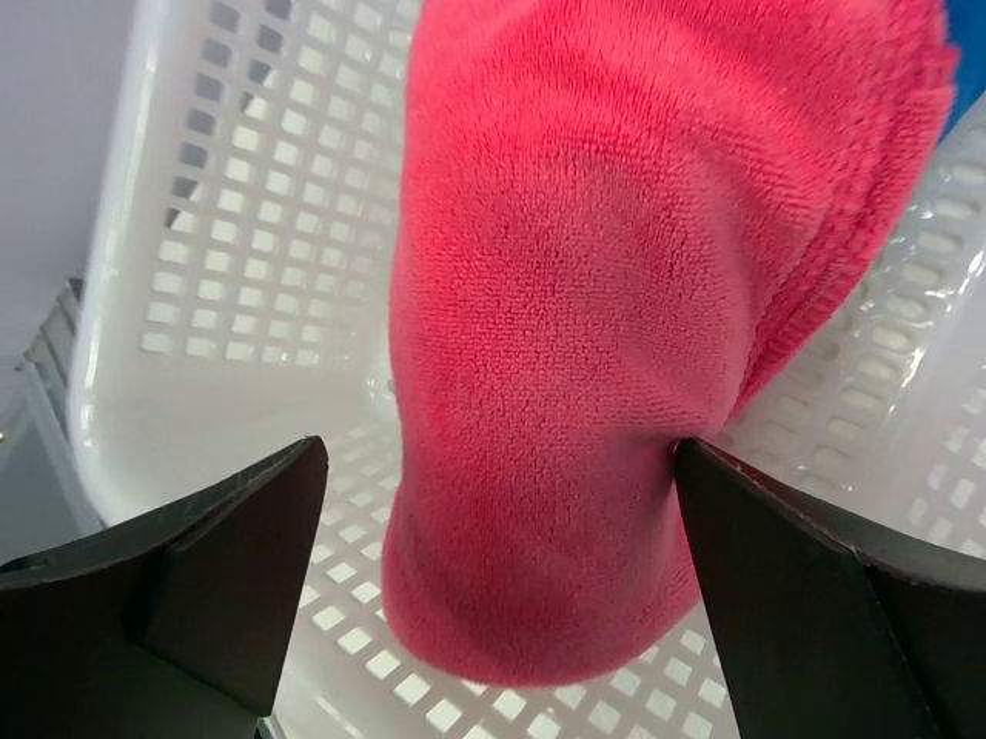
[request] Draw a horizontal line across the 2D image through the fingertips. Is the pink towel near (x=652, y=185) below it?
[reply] No.
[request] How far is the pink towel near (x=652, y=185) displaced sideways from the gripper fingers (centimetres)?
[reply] About 2.8 cm to the right.
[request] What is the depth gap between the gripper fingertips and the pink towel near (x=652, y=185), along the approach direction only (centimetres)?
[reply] Estimated 1.5 cm.
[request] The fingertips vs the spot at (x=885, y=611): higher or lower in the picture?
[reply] The fingertips are higher in the picture.
